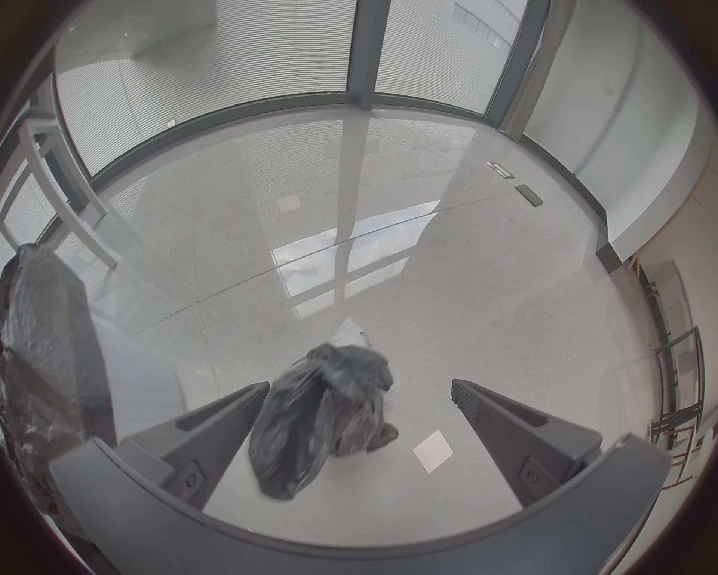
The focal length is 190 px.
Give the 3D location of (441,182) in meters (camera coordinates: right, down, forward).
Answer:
(0.236, -0.303, 0.490)

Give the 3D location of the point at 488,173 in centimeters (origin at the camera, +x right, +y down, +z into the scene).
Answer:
(50.8, -44.9, 60.4)

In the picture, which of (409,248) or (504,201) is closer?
(409,248)

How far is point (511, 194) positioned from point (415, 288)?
62.7 cm

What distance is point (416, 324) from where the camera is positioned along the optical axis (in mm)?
279

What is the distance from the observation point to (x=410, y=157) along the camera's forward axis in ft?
1.799

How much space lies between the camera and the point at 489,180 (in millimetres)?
569

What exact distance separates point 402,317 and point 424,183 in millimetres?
394

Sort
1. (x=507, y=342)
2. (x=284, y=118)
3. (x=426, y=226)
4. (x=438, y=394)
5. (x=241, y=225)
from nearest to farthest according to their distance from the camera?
(x=438, y=394) < (x=507, y=342) < (x=241, y=225) < (x=426, y=226) < (x=284, y=118)

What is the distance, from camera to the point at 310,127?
598mm

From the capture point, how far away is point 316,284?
11.45 inches

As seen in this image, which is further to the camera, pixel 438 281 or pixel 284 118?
pixel 284 118

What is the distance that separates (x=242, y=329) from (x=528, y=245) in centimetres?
68.0

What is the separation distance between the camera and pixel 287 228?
338 millimetres

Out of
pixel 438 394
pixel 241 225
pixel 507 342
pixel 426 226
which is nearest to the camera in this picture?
pixel 438 394

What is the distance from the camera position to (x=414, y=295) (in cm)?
30.2

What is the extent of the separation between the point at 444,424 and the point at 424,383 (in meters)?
0.065

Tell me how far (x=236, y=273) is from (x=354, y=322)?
208mm

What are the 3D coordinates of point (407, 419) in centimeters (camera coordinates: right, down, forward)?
(6.2, 16.8, 21.4)

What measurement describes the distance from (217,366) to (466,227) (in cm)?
54.1

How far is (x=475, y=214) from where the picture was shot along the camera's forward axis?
1.440ft

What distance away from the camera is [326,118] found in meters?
0.670

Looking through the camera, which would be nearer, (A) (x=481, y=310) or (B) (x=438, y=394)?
(B) (x=438, y=394)
